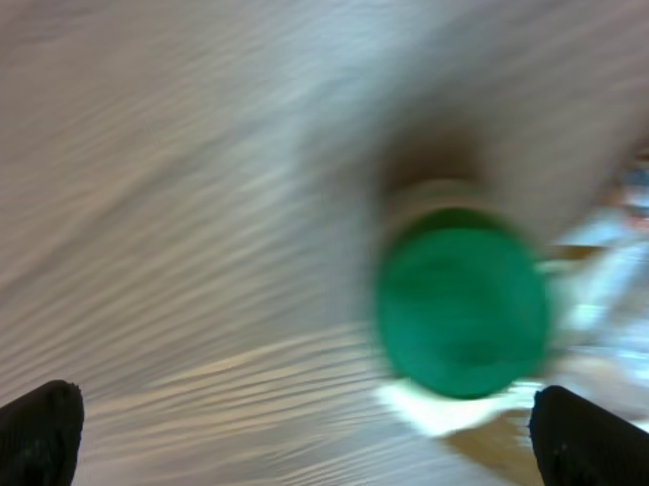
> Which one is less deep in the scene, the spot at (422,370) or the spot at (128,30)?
The nearer one is the spot at (422,370).
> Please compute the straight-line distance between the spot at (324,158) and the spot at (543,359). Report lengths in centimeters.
approx 13.1 centimeters
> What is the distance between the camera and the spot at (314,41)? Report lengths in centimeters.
20.9 centimeters, roughly.
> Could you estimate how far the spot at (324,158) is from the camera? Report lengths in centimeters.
I'd say 22.7 centimeters.
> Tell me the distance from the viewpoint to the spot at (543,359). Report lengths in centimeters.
Estimated at 15.8 centimeters.
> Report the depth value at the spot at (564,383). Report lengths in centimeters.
The spot at (564,383) sits about 22.8 centimeters away.
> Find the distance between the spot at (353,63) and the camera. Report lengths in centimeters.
21.0 centimeters or so.
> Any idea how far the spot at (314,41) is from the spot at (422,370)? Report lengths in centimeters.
roughly 15.2 centimeters
